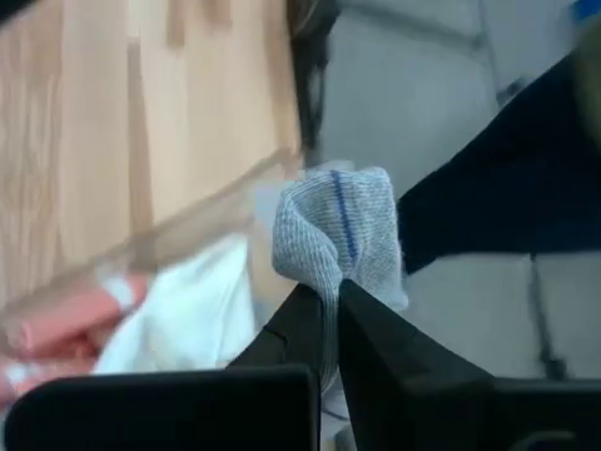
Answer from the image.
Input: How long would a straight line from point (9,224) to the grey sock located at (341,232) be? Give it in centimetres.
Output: 24.0
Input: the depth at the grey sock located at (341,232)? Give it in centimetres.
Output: 11.7
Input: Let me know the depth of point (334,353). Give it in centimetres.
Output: 9.4
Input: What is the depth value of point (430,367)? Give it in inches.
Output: 2.4
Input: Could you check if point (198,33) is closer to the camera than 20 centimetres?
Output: No.
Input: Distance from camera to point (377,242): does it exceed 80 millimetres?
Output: Yes.
